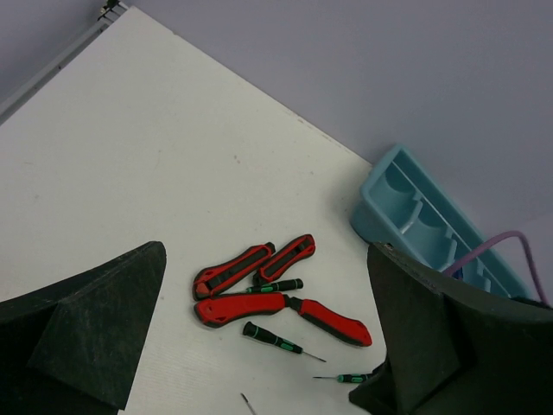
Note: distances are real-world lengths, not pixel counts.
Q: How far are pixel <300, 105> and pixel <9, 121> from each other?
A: roughly 55 centimetres
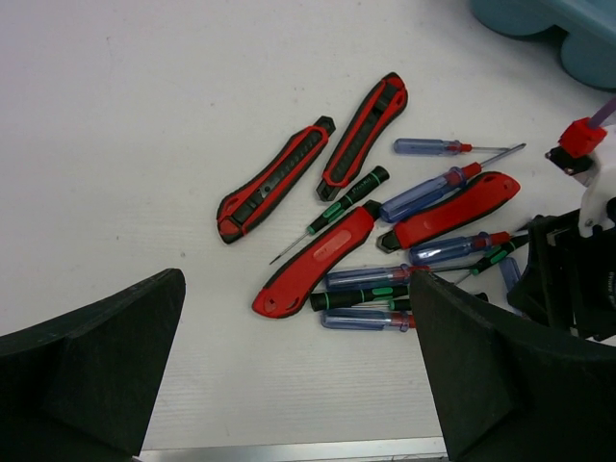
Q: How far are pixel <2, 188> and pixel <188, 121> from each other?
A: roughly 17 centimetres
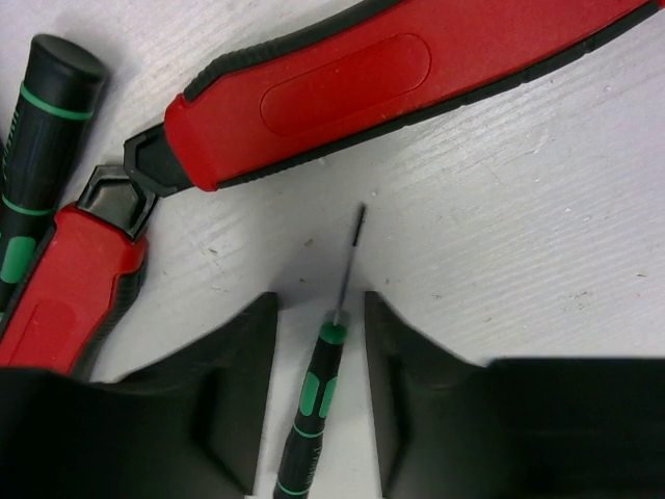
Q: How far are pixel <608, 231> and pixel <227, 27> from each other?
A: roughly 14 centimetres
